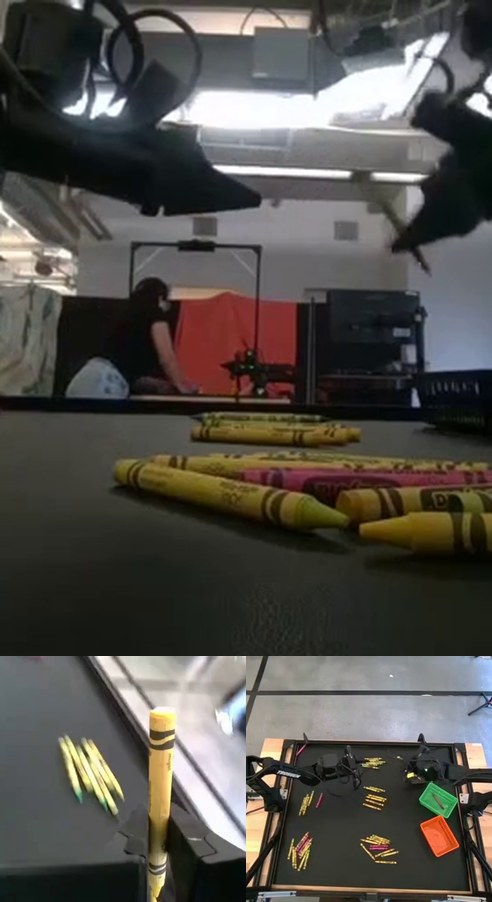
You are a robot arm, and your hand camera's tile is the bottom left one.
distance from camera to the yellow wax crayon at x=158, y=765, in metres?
0.081 m
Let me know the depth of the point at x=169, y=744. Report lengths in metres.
0.078 m
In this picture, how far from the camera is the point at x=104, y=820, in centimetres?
28.6 cm
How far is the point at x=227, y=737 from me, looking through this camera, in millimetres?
2307 mm
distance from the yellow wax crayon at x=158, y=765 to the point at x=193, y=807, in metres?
0.272 m
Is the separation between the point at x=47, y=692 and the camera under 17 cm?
no
